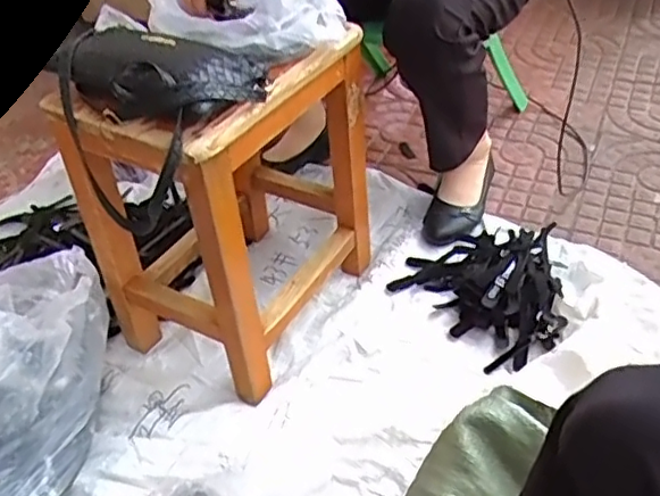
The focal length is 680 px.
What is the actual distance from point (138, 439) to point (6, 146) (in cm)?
85.8

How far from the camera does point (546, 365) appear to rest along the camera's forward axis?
32.43 inches

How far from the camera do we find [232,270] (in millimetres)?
735

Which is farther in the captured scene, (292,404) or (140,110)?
(292,404)

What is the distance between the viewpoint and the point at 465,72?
880 millimetres

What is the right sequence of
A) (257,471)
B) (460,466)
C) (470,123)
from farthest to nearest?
(470,123) > (257,471) > (460,466)

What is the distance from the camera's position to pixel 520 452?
672 millimetres

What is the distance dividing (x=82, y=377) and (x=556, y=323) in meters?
0.594

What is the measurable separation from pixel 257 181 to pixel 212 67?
37.8 cm

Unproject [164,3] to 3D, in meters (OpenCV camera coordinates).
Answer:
(-0.190, -0.279, 0.777)

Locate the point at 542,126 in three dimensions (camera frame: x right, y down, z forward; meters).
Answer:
(0.413, -0.235, 1.319)

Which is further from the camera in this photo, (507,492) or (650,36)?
(650,36)

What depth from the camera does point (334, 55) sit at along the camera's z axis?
2.544 feet

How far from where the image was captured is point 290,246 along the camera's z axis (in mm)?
1093

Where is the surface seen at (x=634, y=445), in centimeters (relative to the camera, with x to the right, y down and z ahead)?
(14.5, 9.4, 32.3)

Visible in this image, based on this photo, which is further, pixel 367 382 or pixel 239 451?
pixel 367 382

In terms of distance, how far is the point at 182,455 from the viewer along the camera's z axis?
776 millimetres

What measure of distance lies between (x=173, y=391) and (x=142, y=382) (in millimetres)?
43

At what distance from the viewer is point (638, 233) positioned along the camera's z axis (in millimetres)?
1072

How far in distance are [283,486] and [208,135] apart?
0.396 meters

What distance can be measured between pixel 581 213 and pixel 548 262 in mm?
196

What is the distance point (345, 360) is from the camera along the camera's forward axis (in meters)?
0.892

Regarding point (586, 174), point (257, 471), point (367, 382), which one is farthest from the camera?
point (586, 174)
